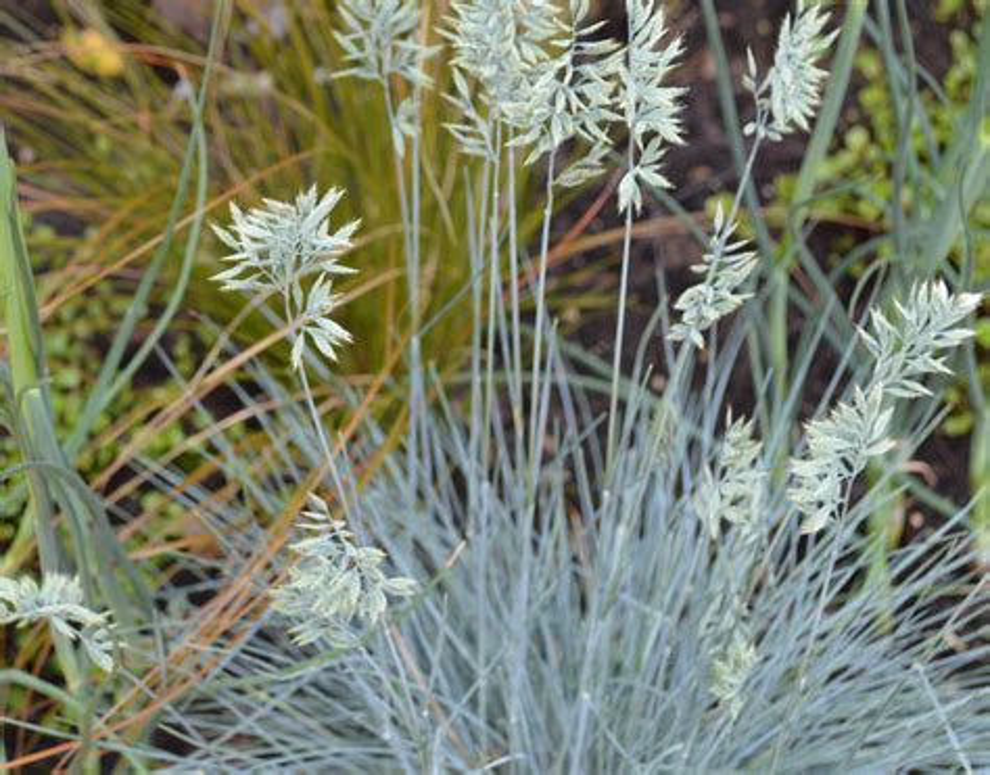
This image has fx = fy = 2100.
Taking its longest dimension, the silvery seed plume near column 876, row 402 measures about 8.0 centimetres.
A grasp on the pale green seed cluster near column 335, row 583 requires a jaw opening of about 4.2 centimetres.
